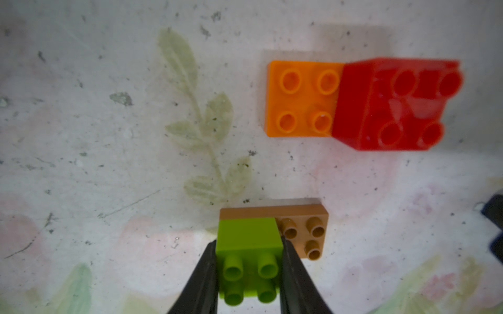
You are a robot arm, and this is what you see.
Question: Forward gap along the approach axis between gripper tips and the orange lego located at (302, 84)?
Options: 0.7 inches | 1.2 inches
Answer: 0.7 inches

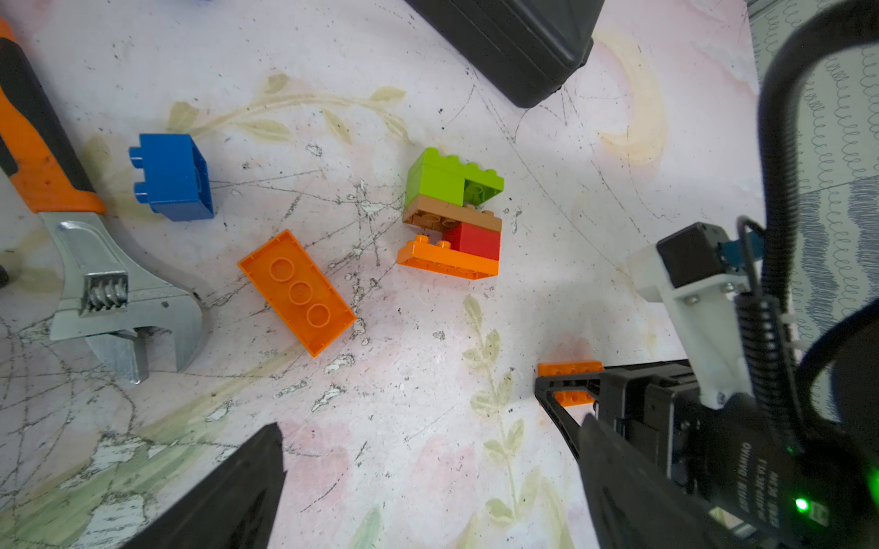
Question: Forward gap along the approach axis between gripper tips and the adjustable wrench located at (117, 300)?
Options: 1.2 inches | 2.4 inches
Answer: 2.4 inches

